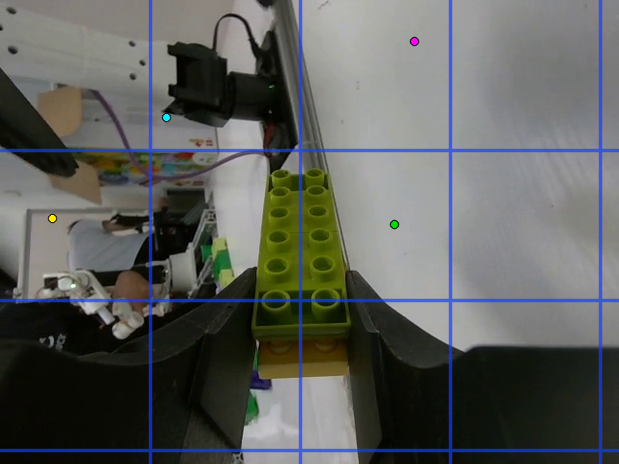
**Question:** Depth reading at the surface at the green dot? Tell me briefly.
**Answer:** That's 12.2 inches.

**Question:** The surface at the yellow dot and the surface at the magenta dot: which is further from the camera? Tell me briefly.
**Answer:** That's the surface at the yellow dot.

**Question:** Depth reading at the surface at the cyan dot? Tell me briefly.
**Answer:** 32.0 inches, roughly.

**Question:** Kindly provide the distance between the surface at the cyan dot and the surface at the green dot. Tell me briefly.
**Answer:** About 26.7 inches apart.

